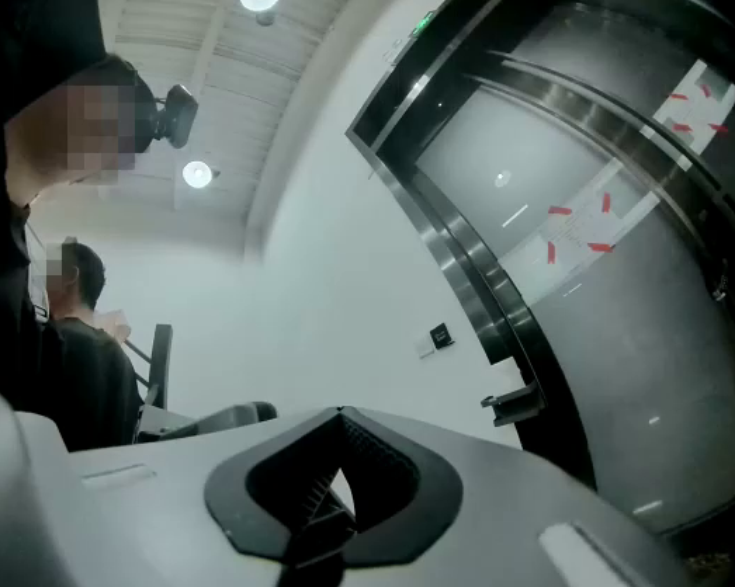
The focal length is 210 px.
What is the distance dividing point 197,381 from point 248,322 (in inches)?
54.87

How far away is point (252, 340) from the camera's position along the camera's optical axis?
3.44 meters

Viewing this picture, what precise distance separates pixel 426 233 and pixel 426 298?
0.992 ft

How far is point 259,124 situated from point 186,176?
184.9 centimetres

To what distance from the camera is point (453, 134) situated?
3.753 ft

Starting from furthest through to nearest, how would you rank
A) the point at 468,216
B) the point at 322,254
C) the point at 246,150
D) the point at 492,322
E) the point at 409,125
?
1. the point at 246,150
2. the point at 322,254
3. the point at 409,125
4. the point at 468,216
5. the point at 492,322

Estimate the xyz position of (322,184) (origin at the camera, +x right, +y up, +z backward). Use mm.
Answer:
(-494, 1253, -2256)

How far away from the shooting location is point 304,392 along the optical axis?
1.91m

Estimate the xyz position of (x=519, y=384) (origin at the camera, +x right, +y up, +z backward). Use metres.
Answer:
(0.458, -0.261, -0.536)

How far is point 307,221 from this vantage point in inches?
96.42

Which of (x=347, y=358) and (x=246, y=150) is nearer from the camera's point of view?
(x=347, y=358)

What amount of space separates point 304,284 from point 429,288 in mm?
1589

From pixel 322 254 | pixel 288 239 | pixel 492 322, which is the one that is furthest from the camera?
pixel 288 239

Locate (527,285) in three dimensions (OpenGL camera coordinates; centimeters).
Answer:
(67.5, 3.9, -79.4)

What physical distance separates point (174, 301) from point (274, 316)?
7.047ft

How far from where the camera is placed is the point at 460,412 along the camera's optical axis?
75.7 cm

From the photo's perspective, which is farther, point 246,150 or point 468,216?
point 246,150

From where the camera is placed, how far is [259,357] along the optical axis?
10.800 ft

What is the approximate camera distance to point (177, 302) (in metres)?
3.05

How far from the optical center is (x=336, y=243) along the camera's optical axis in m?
1.79

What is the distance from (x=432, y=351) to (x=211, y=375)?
351.1 centimetres

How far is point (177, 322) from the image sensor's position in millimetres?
2878

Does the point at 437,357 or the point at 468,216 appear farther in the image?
the point at 468,216
